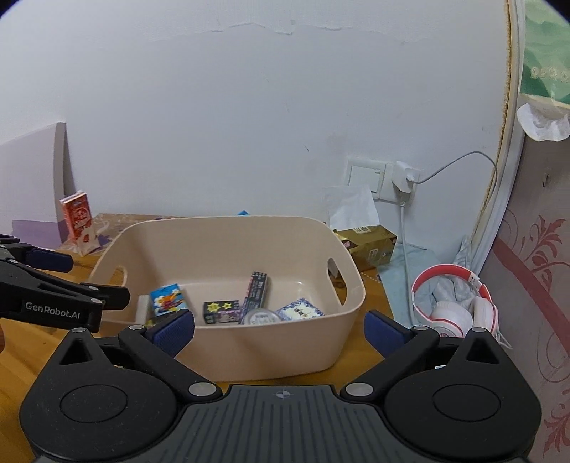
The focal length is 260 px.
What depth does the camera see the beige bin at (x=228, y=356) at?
approximately 23.2 cm
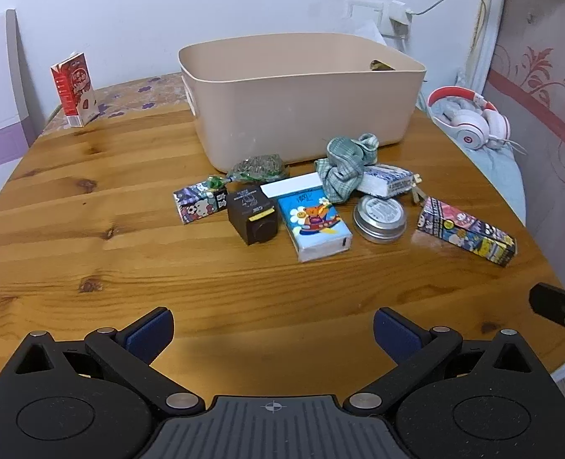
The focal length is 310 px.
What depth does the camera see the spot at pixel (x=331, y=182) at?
approximately 29.2 cm
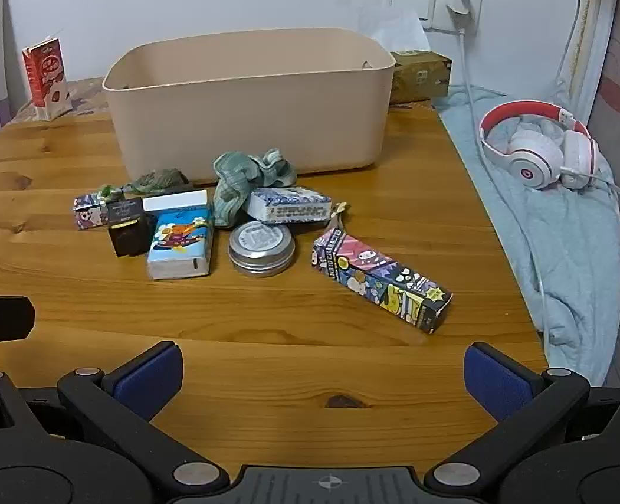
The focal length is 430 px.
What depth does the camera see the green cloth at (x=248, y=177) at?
approximately 36.4 cm
